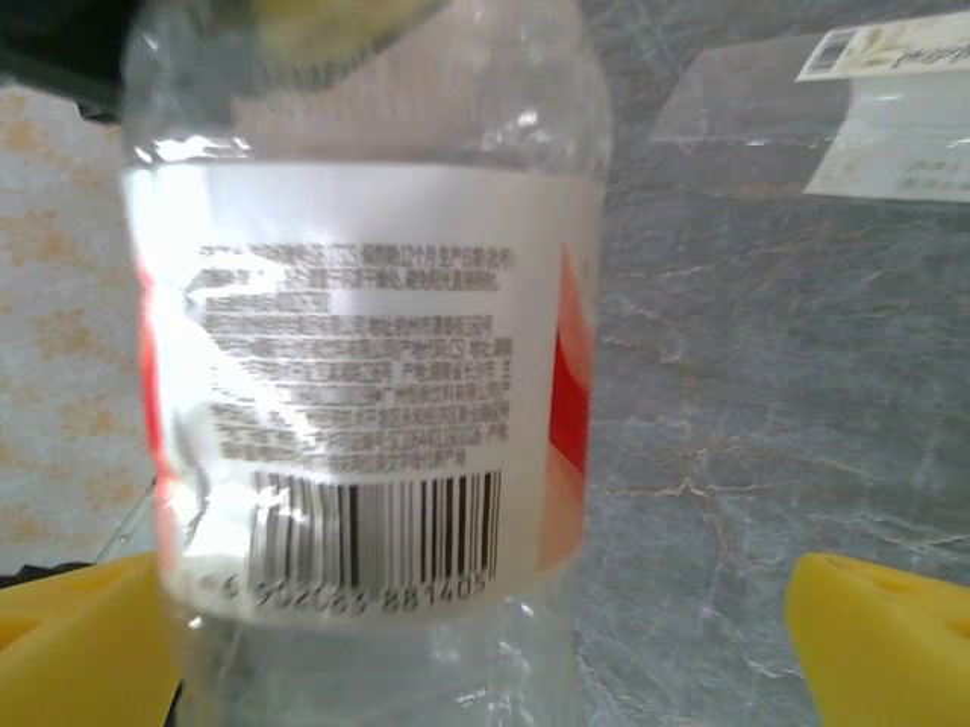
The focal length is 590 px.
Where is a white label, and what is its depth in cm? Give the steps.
Location: (355, 332)
Edge pixels: (358, 626), (364, 166)
Span in the image = √((364 - 358)² + (626 - 166)²) = 460 px
Physical span ≈ 4.8 cm
Distance = focal length · physical span / span in the image = 590 · 4.8 / 460 = 6.2 cm
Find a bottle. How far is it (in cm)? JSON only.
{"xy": [366, 177], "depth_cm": 5.7}
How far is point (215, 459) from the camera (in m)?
0.06
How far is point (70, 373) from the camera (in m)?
0.58
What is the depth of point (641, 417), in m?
0.29
